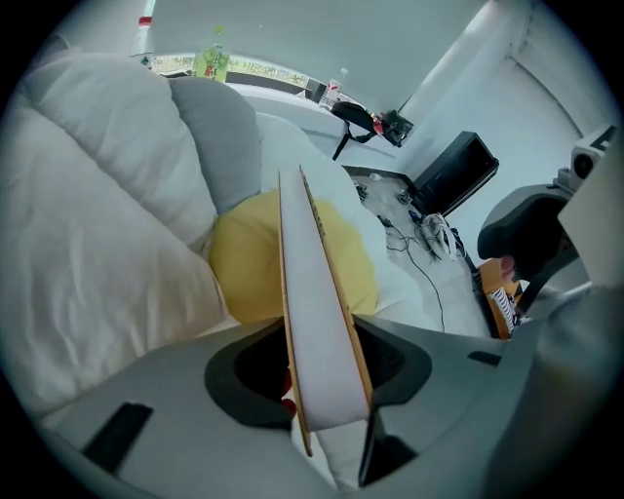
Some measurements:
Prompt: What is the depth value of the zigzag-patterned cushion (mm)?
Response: No zigzag-patterned cushion in view

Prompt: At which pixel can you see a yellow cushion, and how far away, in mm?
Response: (x=244, y=269), 235 mm

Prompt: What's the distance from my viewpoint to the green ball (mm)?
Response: Not visible

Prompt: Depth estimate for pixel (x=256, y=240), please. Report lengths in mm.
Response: 265

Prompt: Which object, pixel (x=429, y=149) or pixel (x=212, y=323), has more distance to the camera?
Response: pixel (x=429, y=149)

